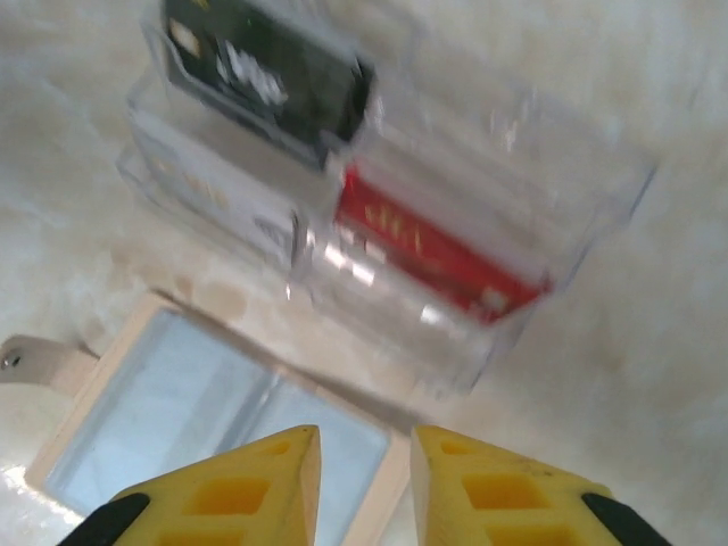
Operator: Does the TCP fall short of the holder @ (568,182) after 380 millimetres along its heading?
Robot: No
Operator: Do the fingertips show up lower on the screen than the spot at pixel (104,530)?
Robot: No
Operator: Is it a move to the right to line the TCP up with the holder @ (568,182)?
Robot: Yes
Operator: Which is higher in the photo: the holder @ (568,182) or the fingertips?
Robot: The holder @ (568,182)
